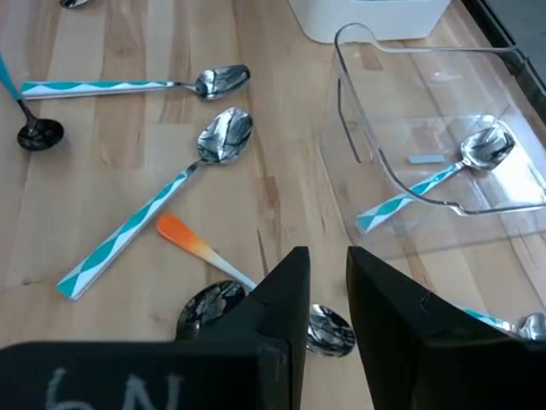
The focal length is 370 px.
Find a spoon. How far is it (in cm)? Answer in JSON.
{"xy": [225, 134], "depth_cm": 31.9}
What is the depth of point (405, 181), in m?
0.355
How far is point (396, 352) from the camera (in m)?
0.070
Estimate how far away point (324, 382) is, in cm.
25.1
